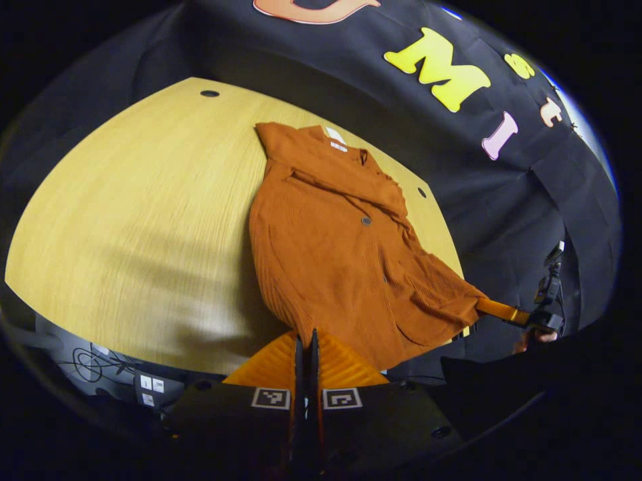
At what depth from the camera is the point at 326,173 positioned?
0.384 metres

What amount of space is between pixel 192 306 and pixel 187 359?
0.063 m

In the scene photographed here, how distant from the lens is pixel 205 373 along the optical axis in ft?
0.481

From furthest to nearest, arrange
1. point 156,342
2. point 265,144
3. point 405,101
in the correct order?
point 405,101 > point 265,144 > point 156,342

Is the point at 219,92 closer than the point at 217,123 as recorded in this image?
No

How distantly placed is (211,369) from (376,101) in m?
0.781

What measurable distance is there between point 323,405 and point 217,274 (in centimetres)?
19.1

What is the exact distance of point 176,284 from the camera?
176 millimetres

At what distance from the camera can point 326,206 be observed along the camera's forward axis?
0.346 meters

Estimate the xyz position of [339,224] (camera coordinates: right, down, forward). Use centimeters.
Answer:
(2.9, -2.8, 33.8)

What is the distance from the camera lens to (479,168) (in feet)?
2.471

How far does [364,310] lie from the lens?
0.881ft

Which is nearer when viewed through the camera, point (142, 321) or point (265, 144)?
point (142, 321)

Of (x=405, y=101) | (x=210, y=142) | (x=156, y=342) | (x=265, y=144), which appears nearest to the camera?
(x=156, y=342)

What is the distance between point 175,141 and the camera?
0.817 ft

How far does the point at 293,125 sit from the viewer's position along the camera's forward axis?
1.547 ft

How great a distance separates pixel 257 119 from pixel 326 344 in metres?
0.500

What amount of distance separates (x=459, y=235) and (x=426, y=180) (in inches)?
13.99

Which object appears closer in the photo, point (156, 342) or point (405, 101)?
point (156, 342)

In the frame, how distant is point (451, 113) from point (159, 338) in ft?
3.113

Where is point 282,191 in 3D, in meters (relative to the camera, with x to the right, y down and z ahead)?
(-0.057, -0.084, 0.308)

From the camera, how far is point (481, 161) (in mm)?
709

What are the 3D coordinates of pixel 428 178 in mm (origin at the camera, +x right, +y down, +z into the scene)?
(483, -319, 839)
